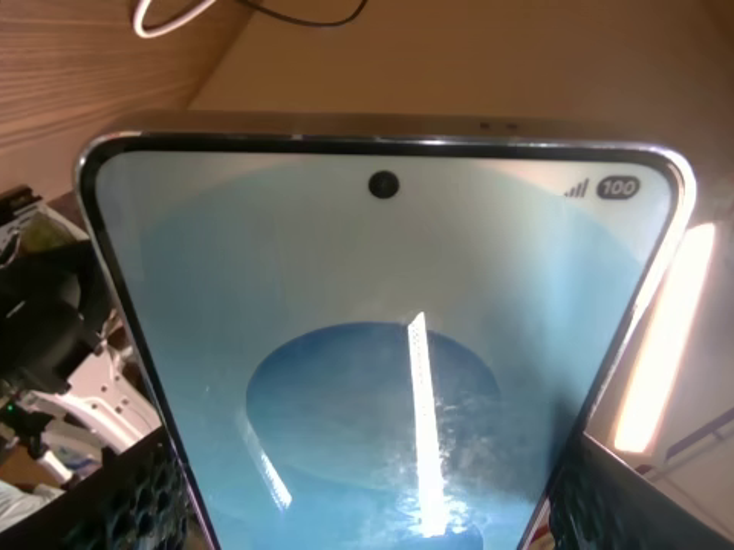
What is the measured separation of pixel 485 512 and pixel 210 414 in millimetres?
55

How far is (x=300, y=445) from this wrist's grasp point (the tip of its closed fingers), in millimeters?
16

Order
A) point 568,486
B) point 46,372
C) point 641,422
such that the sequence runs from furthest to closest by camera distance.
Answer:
point 641,422 > point 46,372 > point 568,486

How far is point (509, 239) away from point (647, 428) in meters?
3.001

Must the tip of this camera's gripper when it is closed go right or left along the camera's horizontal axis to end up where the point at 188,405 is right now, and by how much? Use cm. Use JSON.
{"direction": "left", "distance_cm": 2.9}

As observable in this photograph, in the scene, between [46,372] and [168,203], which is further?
[46,372]

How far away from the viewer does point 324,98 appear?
2.777 feet

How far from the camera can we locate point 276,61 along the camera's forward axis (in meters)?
0.830

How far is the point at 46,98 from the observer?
0.449 metres

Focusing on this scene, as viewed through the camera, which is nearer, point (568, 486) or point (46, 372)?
point (568, 486)

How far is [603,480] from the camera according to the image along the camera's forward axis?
71 mm

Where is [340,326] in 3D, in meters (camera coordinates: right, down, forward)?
(-0.004, 0.007, 0.071)

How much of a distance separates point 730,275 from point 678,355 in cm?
84.5

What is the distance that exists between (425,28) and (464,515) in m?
0.818

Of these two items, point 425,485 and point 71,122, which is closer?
point 425,485

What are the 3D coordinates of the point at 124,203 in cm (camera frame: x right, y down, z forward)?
(-3.0, -0.9, 6.0)

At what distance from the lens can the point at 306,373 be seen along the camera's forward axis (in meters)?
0.076

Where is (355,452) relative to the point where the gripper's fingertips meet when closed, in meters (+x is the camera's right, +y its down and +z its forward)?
(-0.002, -0.003, -0.010)

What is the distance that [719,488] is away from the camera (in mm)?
2738

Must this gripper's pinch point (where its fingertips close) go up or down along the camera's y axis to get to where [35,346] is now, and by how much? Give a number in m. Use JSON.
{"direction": "down", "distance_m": 0.028}

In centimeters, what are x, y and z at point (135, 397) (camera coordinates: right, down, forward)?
(-24.0, 12.7, 51.2)

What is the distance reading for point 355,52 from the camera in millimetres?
809

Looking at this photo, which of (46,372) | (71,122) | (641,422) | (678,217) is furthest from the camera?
(641,422)

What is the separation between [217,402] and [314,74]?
836 millimetres

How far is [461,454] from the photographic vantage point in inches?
3.35

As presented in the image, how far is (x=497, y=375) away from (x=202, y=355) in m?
0.045

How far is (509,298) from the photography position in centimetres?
6.8
